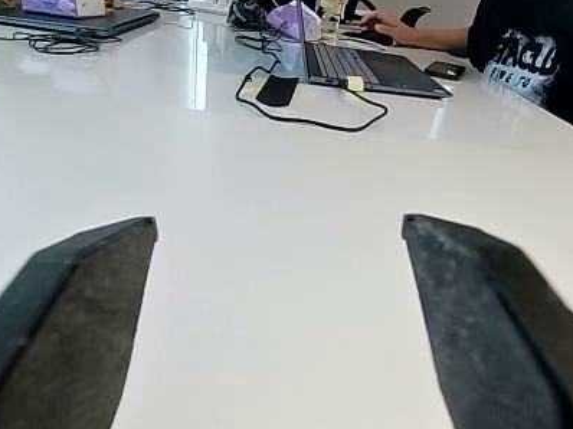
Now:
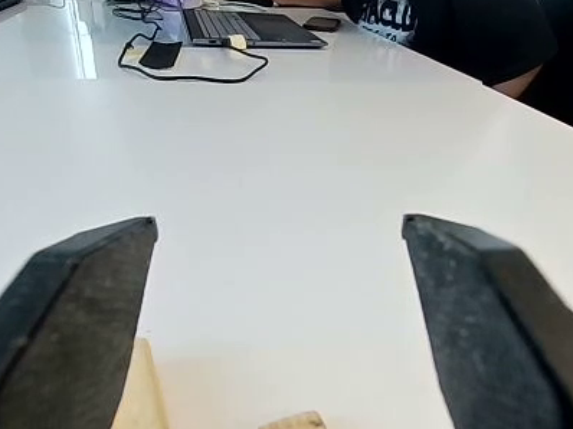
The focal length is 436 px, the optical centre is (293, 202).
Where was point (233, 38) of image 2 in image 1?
[352, 79]
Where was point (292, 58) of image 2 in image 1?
[411, 106]
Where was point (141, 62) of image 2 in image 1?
[258, 97]
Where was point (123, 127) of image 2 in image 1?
[232, 170]
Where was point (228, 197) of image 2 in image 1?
[334, 278]
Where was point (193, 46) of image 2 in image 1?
[310, 84]
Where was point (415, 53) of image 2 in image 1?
[547, 113]
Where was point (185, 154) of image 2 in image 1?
[291, 213]
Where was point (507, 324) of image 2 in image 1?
on the gripper
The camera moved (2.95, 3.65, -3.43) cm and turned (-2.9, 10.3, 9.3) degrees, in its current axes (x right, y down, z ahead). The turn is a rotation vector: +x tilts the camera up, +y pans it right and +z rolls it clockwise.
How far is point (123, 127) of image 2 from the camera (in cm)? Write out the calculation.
In image 1: (232, 170)
Lens distortion: small
Without the rotation = (232, 170) rotated by (2.9, -10.3, -9.3) degrees = (142, 163)
Disparity in y = 163 - 127 = 36 px
Pixels from centre = 163 - 202 = -39 px
Depth = (focal length * move down - pixels from centre * move ahead) / disparity = (436 * 3.65 - (-39) * (-3.43)) / 36 = (1591.4 - 133.77) / 36 = 1457.63 / 36 = 40.5 cm
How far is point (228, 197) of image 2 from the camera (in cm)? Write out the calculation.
In image 1: (334, 278)
Lens distortion: small
Without the rotation = (334, 278) rotated by (2.9, -10.3, -9.3) degrees = (266, 254)
Disparity in y = 254 - 197 = 57 px
Pixels from centre = 254 - 202 = 52 px
Depth = (focal length * move down - pixels from centre * move ahead) / disparity = (436 * 3.65 - 52 * (-3.43)) / 57 = (1591.4 - (-178.36)) / 57 = 1769.76 / 57 = 31.0 cm
